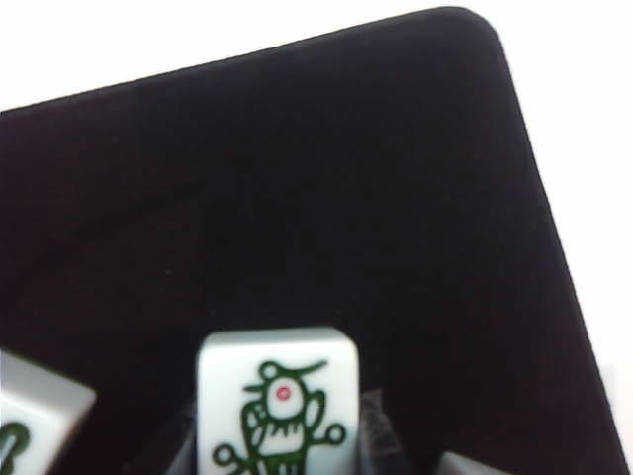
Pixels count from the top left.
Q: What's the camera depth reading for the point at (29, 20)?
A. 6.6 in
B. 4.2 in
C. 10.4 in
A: B.
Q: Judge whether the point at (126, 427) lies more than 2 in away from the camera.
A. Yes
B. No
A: A.
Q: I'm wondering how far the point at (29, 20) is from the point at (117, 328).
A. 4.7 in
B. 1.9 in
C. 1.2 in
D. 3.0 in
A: D.
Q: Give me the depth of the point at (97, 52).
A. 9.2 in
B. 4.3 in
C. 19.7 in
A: B.
